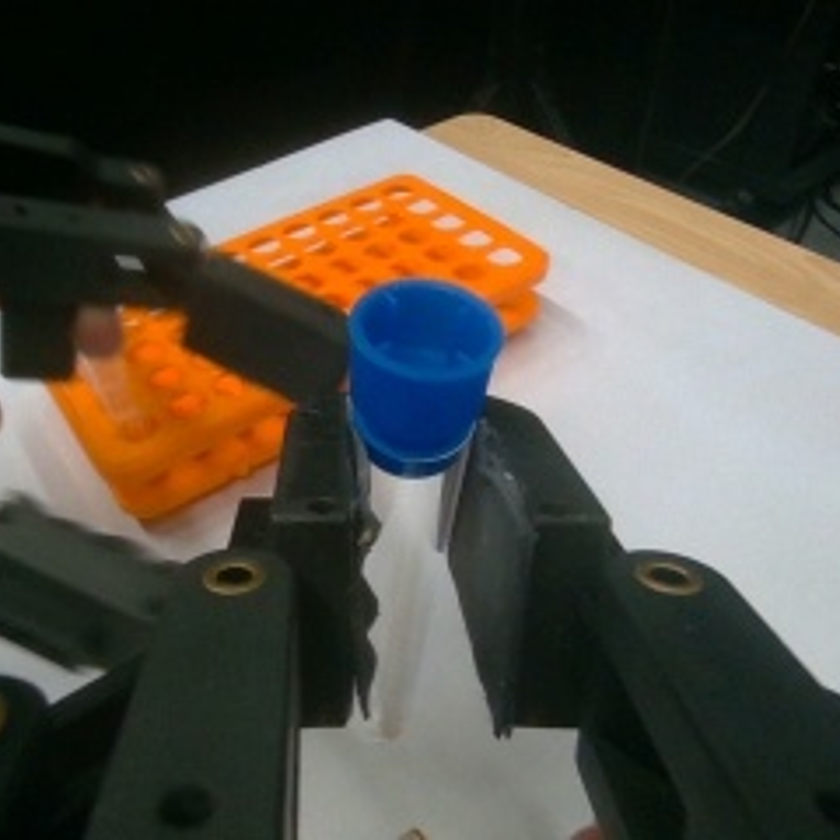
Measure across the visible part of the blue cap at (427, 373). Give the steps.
Actual span ≈ 2.0 cm
Edge pixels: (427, 281), (427, 474)
Apparent span = 474 - 281 = 193 px
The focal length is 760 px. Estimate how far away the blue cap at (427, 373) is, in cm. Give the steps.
Depth = focal length * actual span / apparent span = 760 * 2.0 / 193 = 7.9 cm
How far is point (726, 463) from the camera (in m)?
0.336
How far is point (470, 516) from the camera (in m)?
0.089
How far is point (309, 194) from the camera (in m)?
0.547
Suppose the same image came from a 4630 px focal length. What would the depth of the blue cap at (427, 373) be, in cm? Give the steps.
Depth = focal length * actual span / apparent span = 4630 * 2.0 / 193 = 48.0 cm
